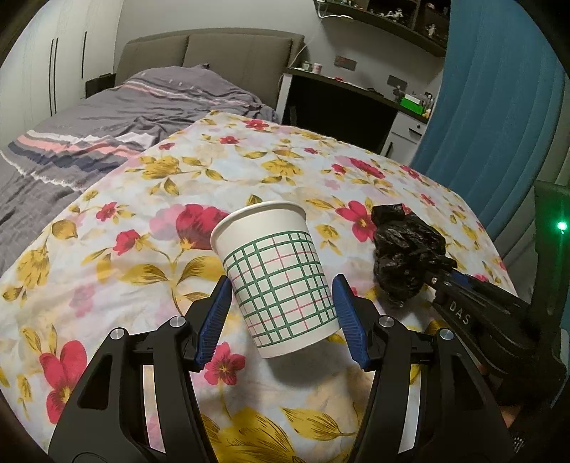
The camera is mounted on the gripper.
Along the viewing direction, how far away is the green-checked white paper cup at 278,278? Roughly is fine.
101 mm.

Find the depth of point 247,272. Roughly is fine.
104 mm.

Compute the depth of point 319,175 in camera coordinates. Roughly is fine.
344 mm.

